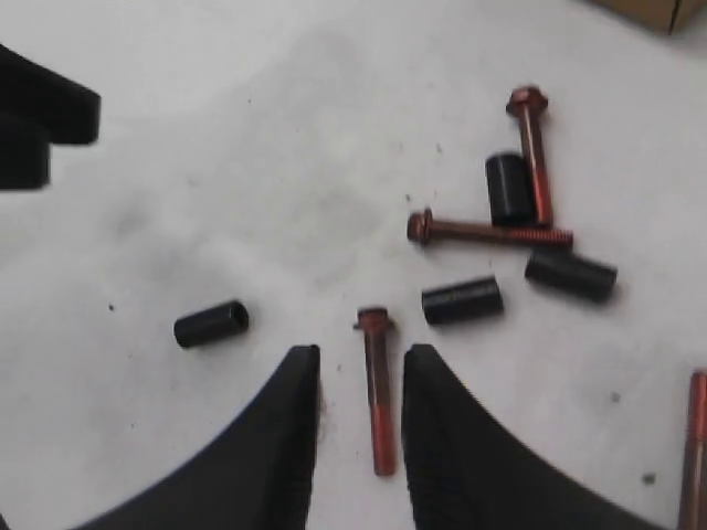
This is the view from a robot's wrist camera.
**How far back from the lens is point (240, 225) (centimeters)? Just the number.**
31.4

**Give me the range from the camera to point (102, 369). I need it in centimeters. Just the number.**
30.9

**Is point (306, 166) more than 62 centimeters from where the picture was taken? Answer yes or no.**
no

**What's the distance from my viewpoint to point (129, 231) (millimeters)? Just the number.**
341

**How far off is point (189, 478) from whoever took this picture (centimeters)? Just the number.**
6.9

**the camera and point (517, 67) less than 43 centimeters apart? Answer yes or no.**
yes

